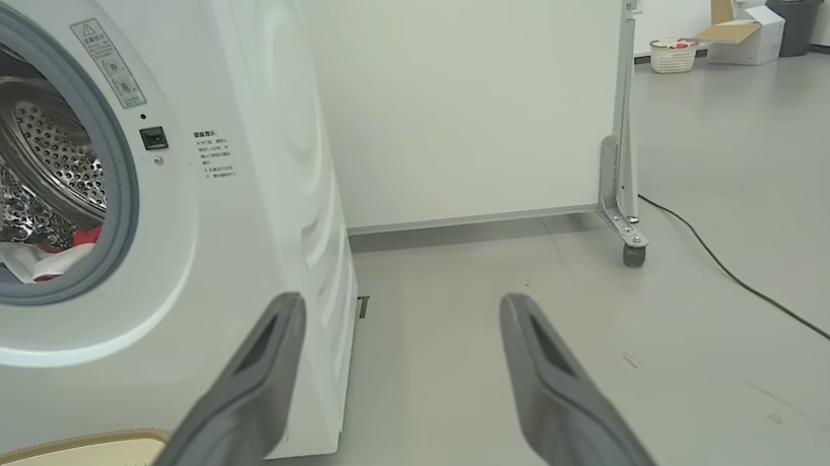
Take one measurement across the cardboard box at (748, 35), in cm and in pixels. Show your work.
Real size: about 40.4 cm
Endpoints: (708, 28), (780, 41)
Size in the image = sqrt((780 - 708)^2 + (41 - 28)^2) = 73 px
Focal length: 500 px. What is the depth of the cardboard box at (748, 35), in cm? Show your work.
Distance = focal length * real size / size in the image = 500 * 40.4 / 73 = 276.7 cm
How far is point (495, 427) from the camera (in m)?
0.707
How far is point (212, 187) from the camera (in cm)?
46.7
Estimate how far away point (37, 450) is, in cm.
57.8
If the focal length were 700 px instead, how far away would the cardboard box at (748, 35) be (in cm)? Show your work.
Distance = focal length * real size / size in the image = 700 * 40.4 / 73 = 387.4 cm
